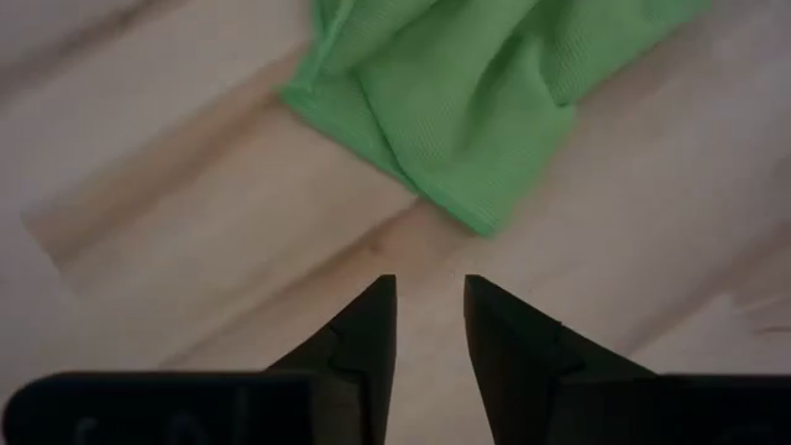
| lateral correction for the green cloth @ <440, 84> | right |
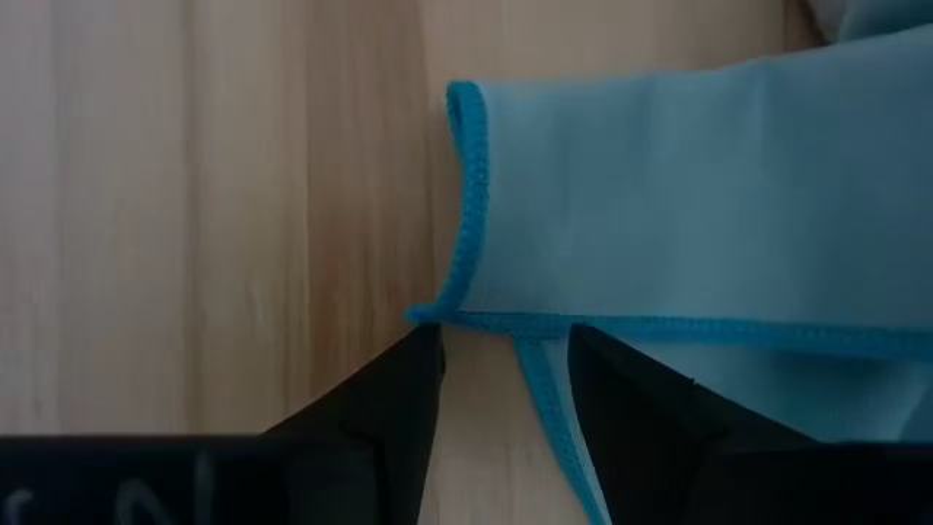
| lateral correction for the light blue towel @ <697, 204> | right |
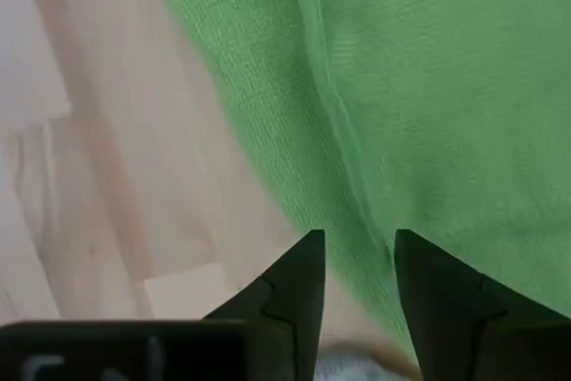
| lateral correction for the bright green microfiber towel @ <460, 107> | right |
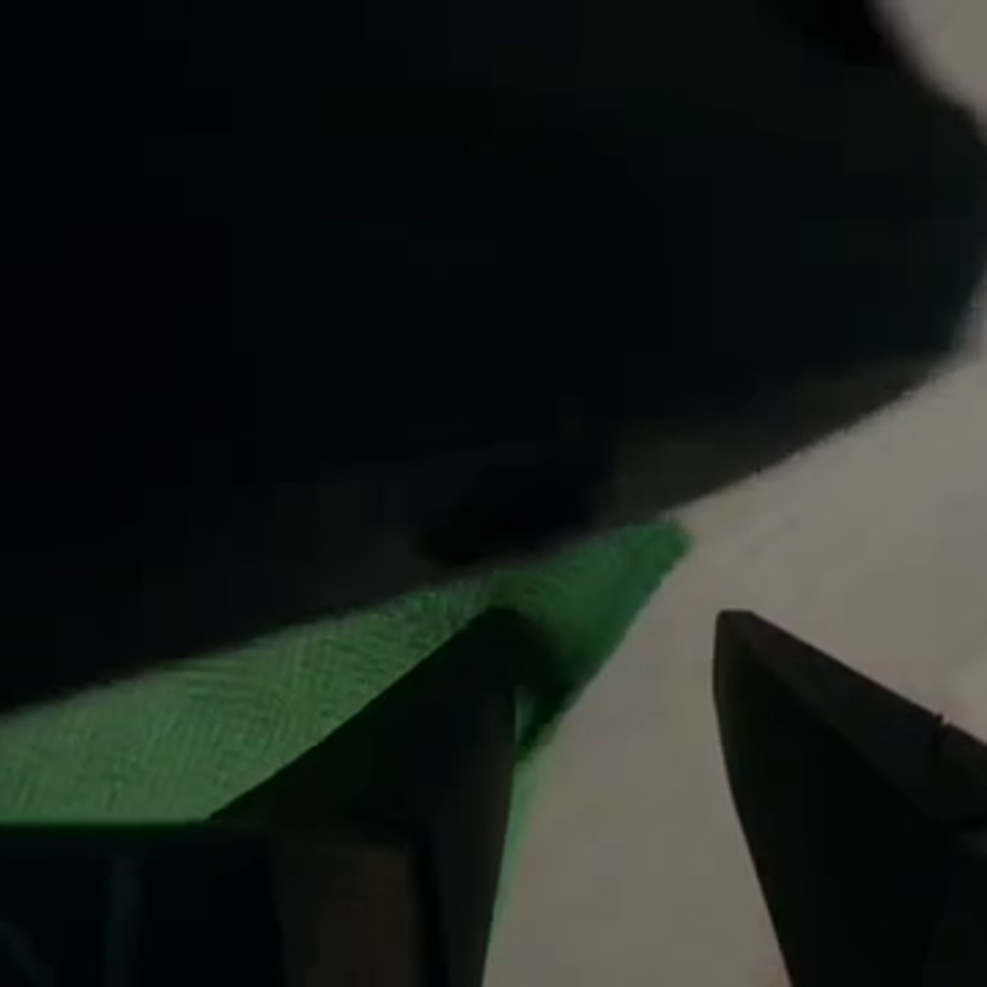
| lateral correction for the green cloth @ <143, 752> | left |
